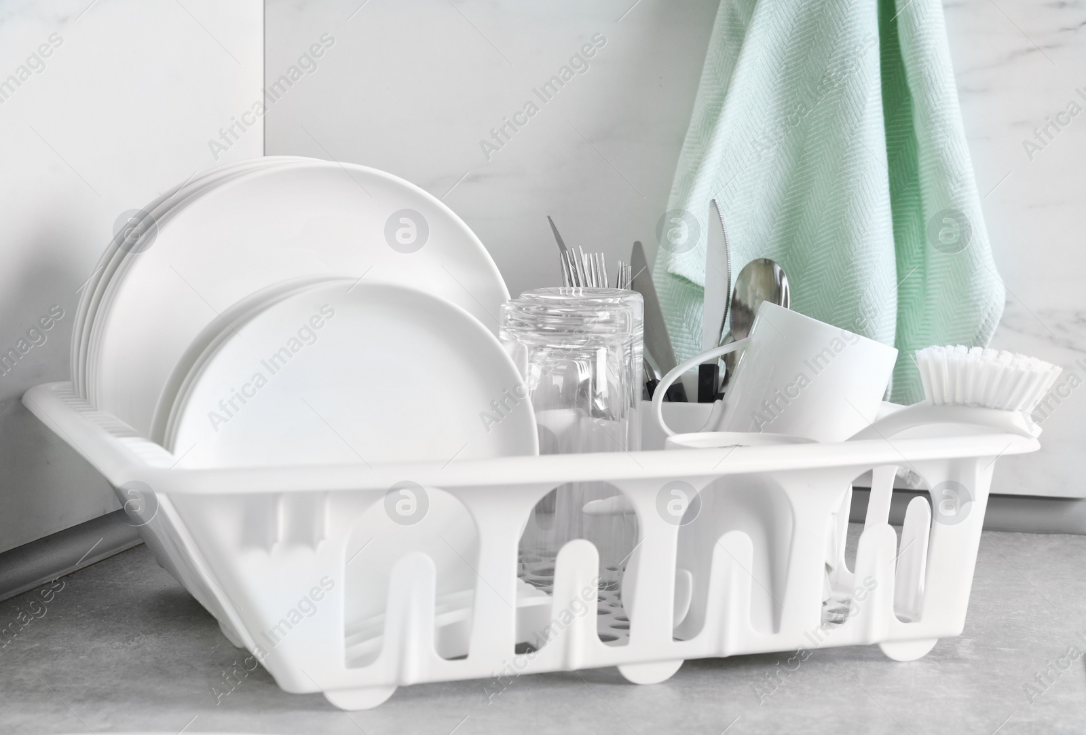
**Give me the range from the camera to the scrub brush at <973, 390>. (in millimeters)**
652 mm.

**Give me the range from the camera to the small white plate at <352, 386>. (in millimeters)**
633 mm.

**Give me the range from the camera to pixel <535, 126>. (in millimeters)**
944 mm.

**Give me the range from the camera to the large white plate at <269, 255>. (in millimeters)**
704 mm.

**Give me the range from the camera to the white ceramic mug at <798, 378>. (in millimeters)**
669 mm.

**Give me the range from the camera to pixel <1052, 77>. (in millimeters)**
879 mm.

